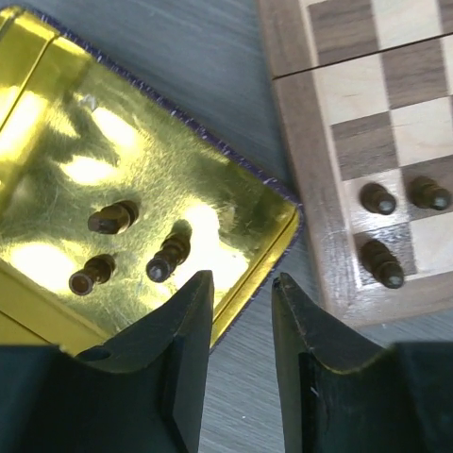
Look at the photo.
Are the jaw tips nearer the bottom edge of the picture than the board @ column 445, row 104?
yes
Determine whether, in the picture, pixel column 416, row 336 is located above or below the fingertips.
below
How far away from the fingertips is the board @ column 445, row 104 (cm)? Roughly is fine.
14
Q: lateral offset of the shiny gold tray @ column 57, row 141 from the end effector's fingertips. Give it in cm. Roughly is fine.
left by 11
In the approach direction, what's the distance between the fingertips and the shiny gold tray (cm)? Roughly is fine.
11
